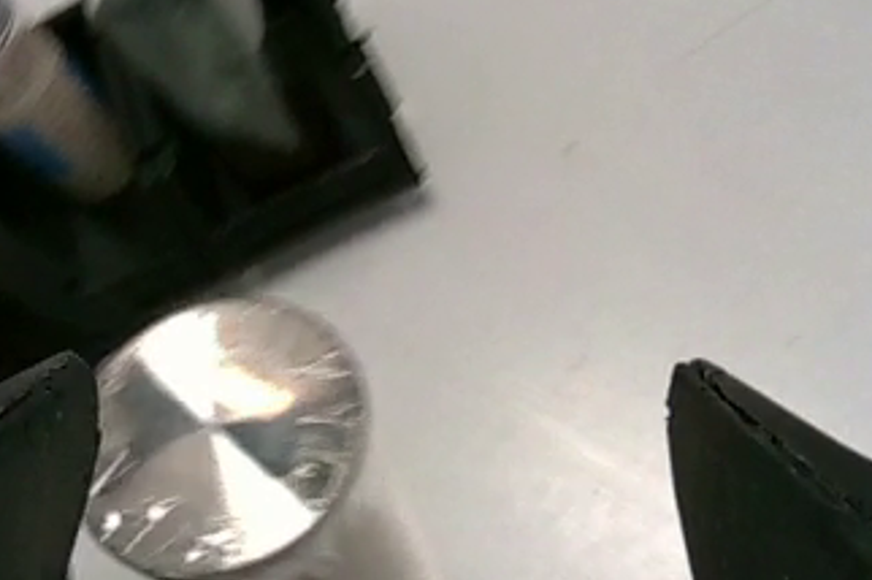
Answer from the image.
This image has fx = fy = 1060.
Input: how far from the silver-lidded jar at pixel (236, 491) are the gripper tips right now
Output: 9.3 cm
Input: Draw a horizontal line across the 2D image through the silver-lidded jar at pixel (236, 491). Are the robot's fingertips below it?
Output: no
